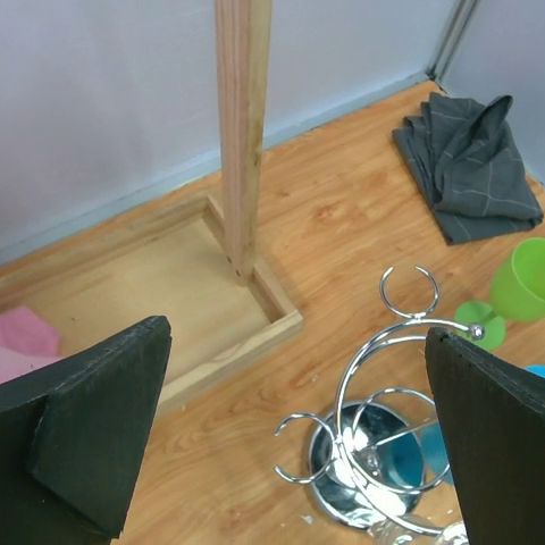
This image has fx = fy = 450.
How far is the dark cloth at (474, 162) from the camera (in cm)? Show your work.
Actual size ≈ 18.1 cm
Edge pixels: (415, 179), (518, 151)
Apparent size = sqrt((518 - 415)^2 + (179 - 151)^2) = 107 px
Distance from the camera = focal length * actual size / apparent size = 450 * 18.1 / 107 = 76.1 cm
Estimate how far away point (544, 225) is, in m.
0.719
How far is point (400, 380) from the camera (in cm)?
57.6
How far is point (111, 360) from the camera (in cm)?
10.6
